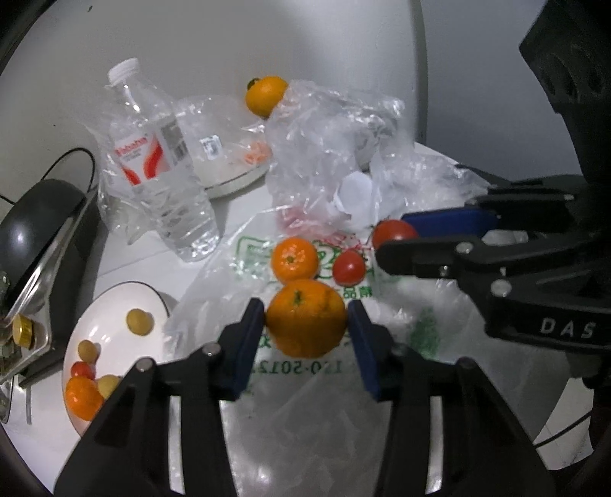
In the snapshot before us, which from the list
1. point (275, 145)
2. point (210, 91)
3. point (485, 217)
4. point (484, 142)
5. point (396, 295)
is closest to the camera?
point (485, 217)

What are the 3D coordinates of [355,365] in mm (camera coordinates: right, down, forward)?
(37, 83, 147)

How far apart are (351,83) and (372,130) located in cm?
50.9

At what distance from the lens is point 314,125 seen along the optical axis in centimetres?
19.2

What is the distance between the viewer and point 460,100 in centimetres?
34.7

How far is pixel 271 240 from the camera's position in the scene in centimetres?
22.0

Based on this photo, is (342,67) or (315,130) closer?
(315,130)

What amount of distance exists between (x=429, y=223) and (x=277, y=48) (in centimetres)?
55.7

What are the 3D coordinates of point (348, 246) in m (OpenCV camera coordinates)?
(0.041, -0.001, 0.213)

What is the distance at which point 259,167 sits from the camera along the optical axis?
1.044ft

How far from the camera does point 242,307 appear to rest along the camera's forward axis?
0.188 m

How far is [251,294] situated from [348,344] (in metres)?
0.091

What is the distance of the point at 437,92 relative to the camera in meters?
0.384

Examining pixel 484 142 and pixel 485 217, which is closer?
pixel 485 217

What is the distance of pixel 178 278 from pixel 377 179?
9.17 inches

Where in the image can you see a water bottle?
[152,161]

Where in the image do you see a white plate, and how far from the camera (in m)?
(114,306), 0.188 m

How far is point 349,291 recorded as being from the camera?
0.191m

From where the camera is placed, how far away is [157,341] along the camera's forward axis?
0.560ft

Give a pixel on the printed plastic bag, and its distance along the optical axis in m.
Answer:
(305,386), 0.141 m
